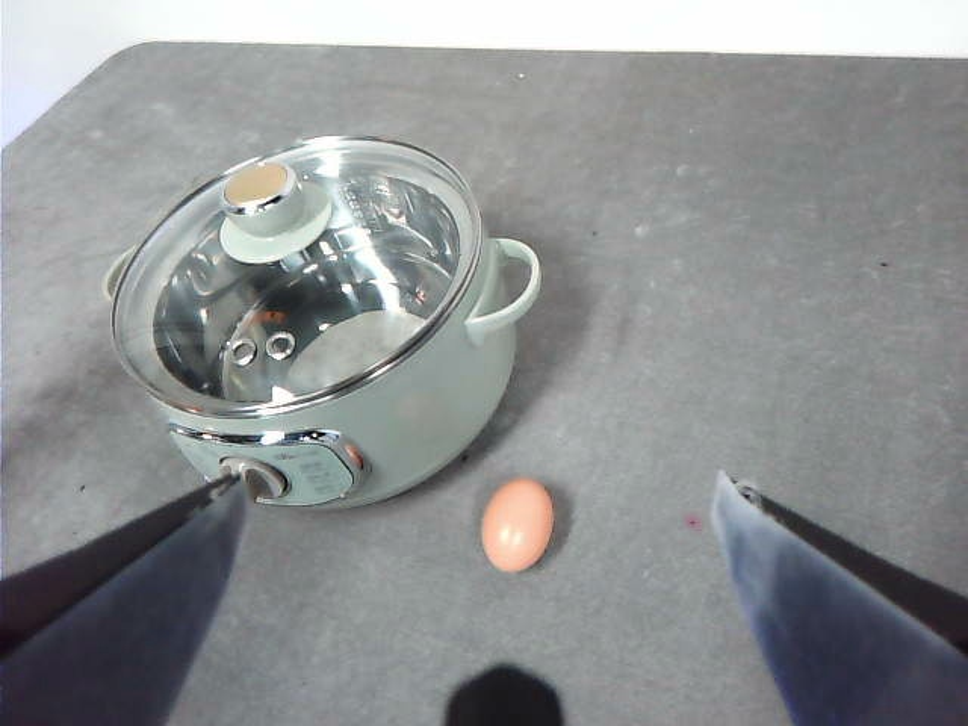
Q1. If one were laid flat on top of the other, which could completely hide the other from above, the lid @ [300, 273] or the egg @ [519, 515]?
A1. the lid

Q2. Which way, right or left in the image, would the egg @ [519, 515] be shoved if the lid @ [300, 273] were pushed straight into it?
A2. right

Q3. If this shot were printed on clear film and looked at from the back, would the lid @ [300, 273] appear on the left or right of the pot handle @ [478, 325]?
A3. right

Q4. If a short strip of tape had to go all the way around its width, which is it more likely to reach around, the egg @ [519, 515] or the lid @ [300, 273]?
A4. the egg

